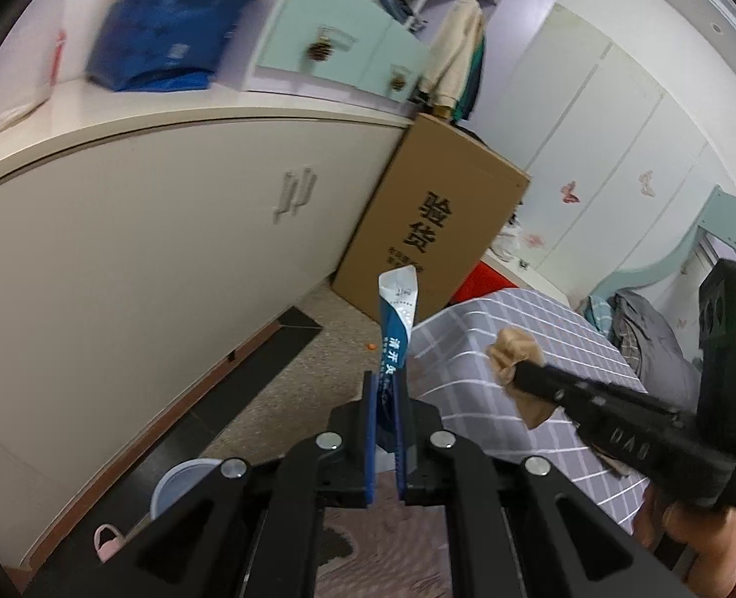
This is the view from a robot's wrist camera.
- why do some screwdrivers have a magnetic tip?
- so steel screws stay on the tip while you line them up.
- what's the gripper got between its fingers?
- a slim blue and white packet
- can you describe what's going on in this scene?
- it's a bedroom with a long cream cabinet on the left and a bed with a grey checked cover on the right. a tall cardboard box with black chinese characters stands between them, near some hanging clothes. black gripper fingers reach in from the bottom, and another black device with a hand by it is on the right.
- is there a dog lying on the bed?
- no, no dog there
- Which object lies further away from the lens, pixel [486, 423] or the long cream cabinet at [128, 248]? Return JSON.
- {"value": "long cream cabinet at [128, 248]"}
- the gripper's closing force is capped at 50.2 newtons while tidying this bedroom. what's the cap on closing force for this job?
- 50.2 newtons
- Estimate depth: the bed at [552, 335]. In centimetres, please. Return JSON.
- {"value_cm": 37.1}
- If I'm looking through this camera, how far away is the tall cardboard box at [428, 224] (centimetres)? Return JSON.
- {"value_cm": 104.0}
